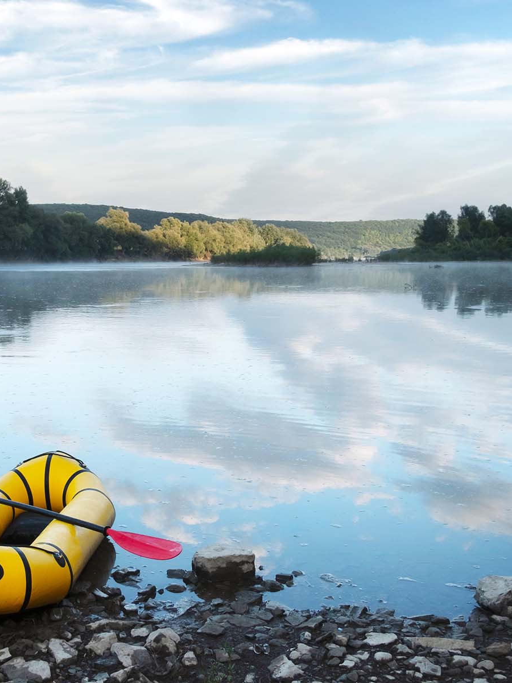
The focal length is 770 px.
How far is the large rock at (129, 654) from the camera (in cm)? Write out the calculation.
Edges: (111, 652), (153, 660)
Physical size: about 22.4 cm
Apparent size = sqrt((153 - 111)^2 + (660 - 652)^2) = 43 px
Depth = focal length * physical size / apparent size = 770 * 22.4 / 43 = 401.1 cm
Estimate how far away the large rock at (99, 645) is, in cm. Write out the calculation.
Edges: (113, 632), (94, 654)
Physical size: about 15.7 cm
Apparent size = sqrt((113 - 94)^2 + (654 - 632)^2) = 29 px
Depth = focal length * physical size / apparent size = 770 * 15.7 / 29 = 416.9 cm
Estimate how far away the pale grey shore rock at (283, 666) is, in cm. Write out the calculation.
Edges: (269, 669), (302, 670)
Physical size: about 16.6 cm
Apparent size = sqrt((302 - 269)^2 + (670 - 669)^2) = 33 px
Depth = focal length * physical size / apparent size = 770 * 16.6 / 33 = 387.3 cm
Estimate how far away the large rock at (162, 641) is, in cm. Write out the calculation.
Edges: (145, 641), (180, 641)
Physical size: about 18.5 cm
Apparent size = 180 - 145 = 35 px
Depth = focal length * physical size / apparent size = 770 * 18.5 / 35 = 407.0 cm
